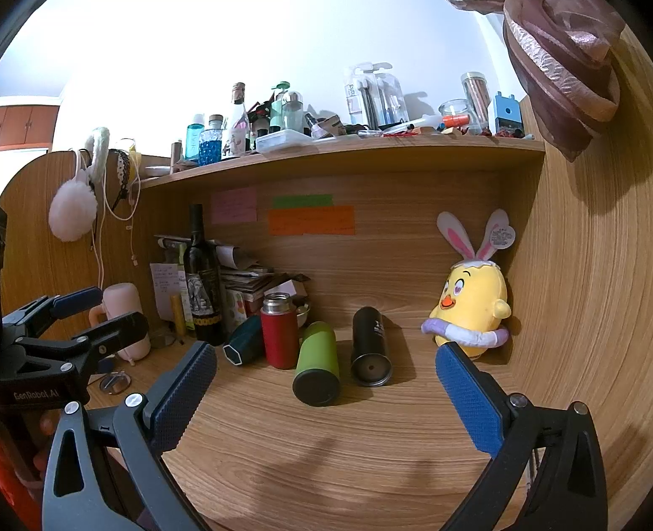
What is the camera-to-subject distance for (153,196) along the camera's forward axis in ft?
1.727

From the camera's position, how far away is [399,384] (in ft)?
1.213

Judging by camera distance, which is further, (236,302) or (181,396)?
(236,302)

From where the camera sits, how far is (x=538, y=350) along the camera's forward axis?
260 mm

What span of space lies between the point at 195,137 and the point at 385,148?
448 millimetres

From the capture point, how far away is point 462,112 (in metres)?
0.339

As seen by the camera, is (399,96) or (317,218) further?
(317,218)

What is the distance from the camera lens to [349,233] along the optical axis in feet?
1.842

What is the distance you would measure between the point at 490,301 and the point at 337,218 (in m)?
0.354

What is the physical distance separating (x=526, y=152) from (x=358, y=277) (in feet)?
1.396

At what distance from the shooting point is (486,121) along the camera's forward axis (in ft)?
1.138

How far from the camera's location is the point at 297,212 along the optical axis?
1.924ft

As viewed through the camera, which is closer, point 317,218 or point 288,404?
point 288,404

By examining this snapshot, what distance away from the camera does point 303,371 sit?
32.1 cm

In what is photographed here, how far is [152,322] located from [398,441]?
60.7 centimetres

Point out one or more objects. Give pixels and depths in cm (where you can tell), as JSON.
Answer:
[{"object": "dark teal hexagonal flask", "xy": [243, 345], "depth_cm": 42.0}, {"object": "cluttered wooden shelf", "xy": [343, 152], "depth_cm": 32.8}, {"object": "dark glass wine bottle", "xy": [201, 283]}, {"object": "black cylindrical flask", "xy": [371, 348], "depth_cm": 37.6}, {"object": "wooden desk", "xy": [330, 477], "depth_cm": 20.6}, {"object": "red steel-topped flask", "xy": [281, 336], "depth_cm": 41.0}]

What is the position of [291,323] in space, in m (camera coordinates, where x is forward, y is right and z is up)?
(0.416, -0.057, -0.094)

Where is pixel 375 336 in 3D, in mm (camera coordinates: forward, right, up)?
(414, 81, -117)
